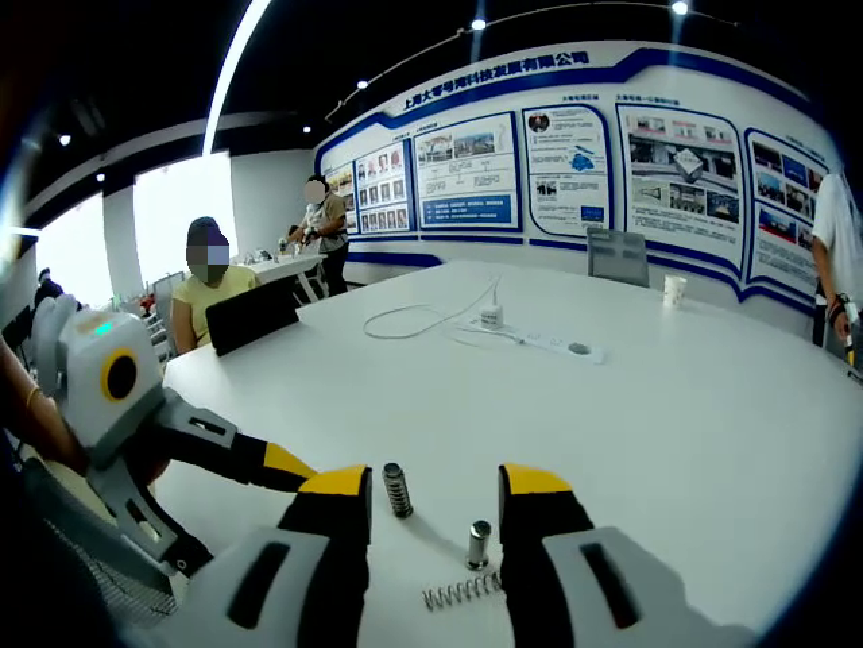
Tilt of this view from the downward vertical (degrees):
68
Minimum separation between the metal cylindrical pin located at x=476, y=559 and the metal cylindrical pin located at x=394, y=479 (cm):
6
